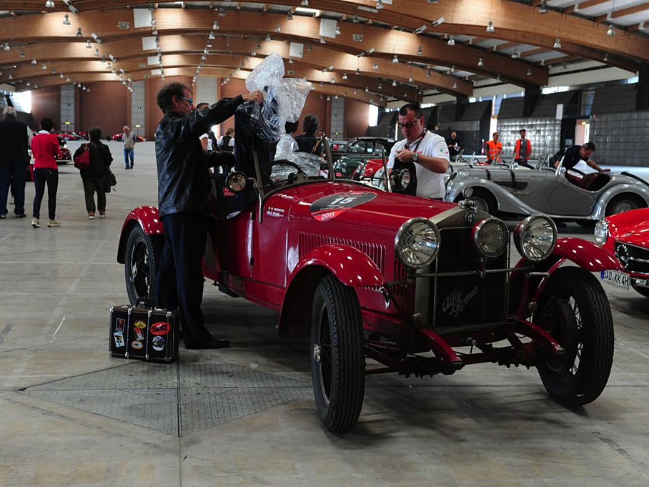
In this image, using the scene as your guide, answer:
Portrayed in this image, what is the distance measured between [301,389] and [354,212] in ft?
3.36

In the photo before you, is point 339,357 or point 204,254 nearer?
point 339,357

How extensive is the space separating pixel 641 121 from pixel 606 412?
29.3 meters

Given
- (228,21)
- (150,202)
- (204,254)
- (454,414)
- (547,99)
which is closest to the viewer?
(454,414)

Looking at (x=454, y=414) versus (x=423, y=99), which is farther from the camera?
(x=423, y=99)

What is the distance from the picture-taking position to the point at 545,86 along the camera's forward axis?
34.9 m

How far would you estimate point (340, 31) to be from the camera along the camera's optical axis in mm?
28126

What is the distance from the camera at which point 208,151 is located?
5.06m

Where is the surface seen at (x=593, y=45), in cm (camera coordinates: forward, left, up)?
(2417, -979, 720)

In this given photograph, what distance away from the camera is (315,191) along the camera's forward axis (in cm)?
420

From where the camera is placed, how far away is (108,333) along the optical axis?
4.64 metres

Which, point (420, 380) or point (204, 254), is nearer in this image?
point (420, 380)

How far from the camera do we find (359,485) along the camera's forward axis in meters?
2.60

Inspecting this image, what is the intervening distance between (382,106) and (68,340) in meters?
52.5

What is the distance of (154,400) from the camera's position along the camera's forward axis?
3423 mm

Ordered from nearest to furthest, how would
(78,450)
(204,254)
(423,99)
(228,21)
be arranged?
(78,450) → (204,254) → (228,21) → (423,99)

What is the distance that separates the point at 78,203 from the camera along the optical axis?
13.2m

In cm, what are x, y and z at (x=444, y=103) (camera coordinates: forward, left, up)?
(4662, -848, 987)

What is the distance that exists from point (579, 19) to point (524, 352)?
23.5 metres

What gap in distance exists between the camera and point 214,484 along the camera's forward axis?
2.57 metres

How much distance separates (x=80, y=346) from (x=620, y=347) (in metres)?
3.74

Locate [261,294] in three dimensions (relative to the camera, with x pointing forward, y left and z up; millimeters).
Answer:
(4302, 409, -336)

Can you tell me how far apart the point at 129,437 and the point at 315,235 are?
58.5 inches
